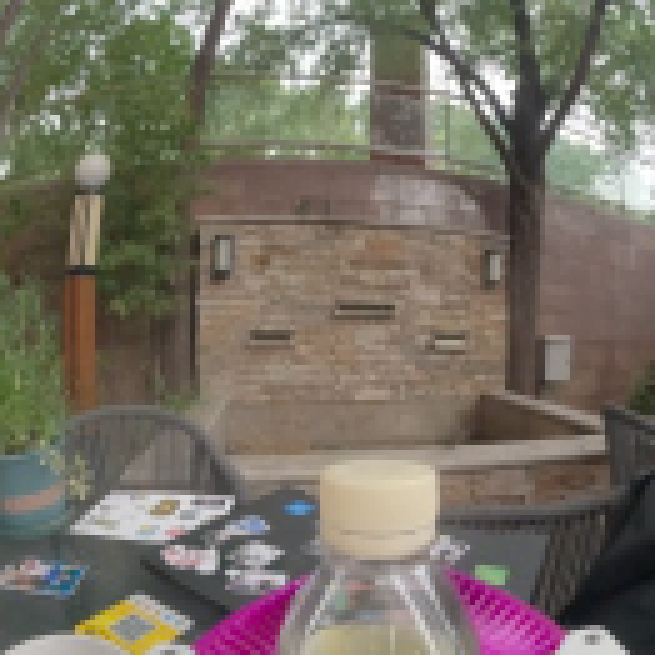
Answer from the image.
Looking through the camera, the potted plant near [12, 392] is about 0.488 m away.
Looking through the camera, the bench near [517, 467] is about 1.635 m away.
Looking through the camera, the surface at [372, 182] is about 3.395 m away.
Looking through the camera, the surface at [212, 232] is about 3.109 m away.
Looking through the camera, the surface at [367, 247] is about 3.373 m away.
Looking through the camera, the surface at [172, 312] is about 2.808 m away.
